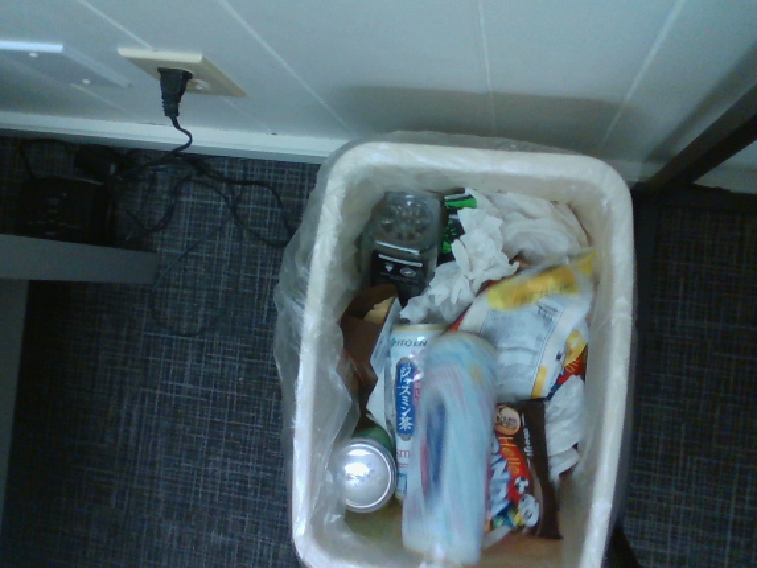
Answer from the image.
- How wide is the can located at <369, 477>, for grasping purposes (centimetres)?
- Best guess: 5.0 cm.
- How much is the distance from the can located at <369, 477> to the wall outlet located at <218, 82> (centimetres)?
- 38.8 cm or so.
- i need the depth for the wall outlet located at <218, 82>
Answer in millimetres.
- Looks like 763 mm.
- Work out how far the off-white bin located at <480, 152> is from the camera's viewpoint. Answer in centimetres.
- Roughly 64.8 cm from the viewpoint.
